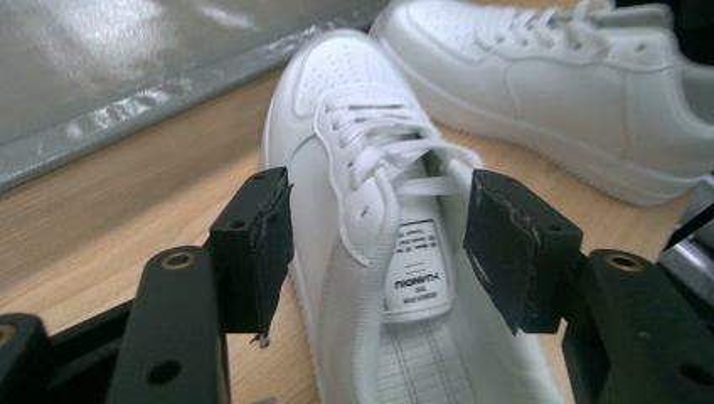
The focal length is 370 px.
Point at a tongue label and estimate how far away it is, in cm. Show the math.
Position in the image: (418, 298)
Edge pixels: (417, 223), (417, 318)
Size in the image = 318 − 223 = 95 px
Actual size ≈ 4.4 cm
Distance from the camera = focal length × actual size ÷ size in the image = 370 × 4.4 ÷ 95 = 17.1 cm
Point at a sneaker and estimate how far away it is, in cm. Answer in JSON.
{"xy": [415, 344], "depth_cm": 17.6}
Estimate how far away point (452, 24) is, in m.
0.251
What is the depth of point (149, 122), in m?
0.239
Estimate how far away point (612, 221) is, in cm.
28.2
